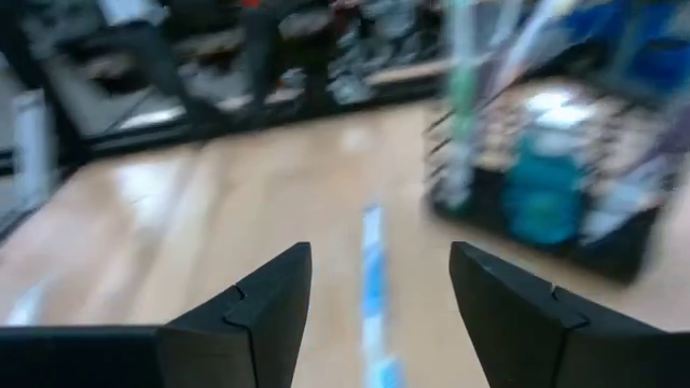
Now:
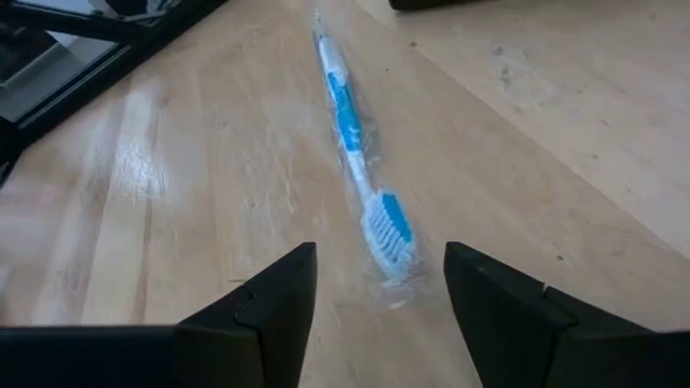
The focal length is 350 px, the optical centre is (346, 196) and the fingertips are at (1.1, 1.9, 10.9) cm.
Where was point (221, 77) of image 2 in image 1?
[284, 192]
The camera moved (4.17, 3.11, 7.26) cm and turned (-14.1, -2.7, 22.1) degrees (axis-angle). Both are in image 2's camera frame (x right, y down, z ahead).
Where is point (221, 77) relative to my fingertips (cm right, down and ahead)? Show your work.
In image 1: (284, 192)
Lens distortion: small
With the camera's turn undone = (284, 192) rotated by (14.1, 2.7, -22.1) degrees = (286, 128)
Parallax in x = 286 − 221 = 65 px
Pixels from centre = 286 − 346 = -60 px
Depth = (focal length × move right − pixels from centre × move ahead) / parallax = (350 × 4.17 − (-60) × 7.26) / 65 = (1459.5 − (-435.6)) / 65 = 1895.1 / 65 = 29.2 cm
Right of the camera = (x − centre x) × depth / focal length = (221 − 346) × 29.2 / 350 = -10.4 cm
Down from the camera = (y − centre y) × depth / focal length = (77 − 196) × 29.2 / 350 = -9.9 cm
Offset = (right, down, depth) − fingertips = (-10.4, -9.9, 29.2) − (1.1, 1.9, 10.9) = (-11.5, -11.8, 18.3) cm
Would closing now pinch that exact spot? no
